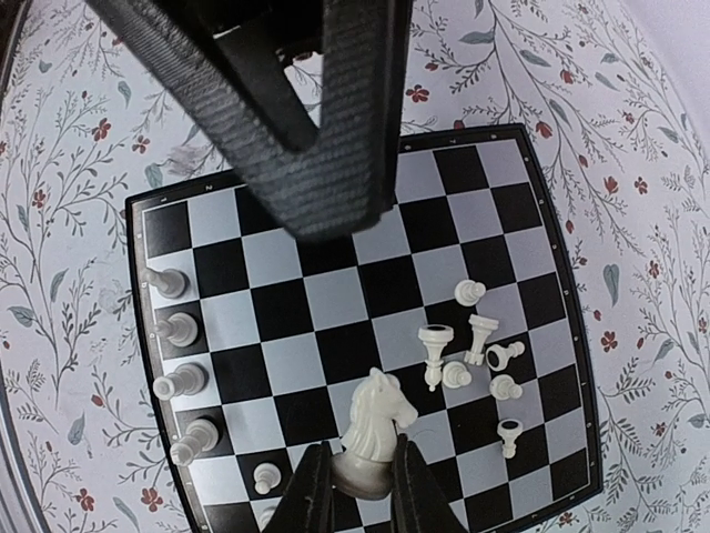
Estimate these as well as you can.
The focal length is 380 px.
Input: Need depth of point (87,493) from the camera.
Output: Point (87,493) sits about 19.5 cm away.
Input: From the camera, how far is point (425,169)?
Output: That's 23.2 cm.
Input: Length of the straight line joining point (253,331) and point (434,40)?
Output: It's about 26.1 cm.
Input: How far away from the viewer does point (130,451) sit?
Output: Roughly 20.5 cm from the viewpoint.
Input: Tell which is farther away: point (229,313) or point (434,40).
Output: Point (434,40), it's more distant.
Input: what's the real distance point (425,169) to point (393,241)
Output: It comes to 5.2 cm.
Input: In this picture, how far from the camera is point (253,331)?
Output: 20.8 cm, roughly.
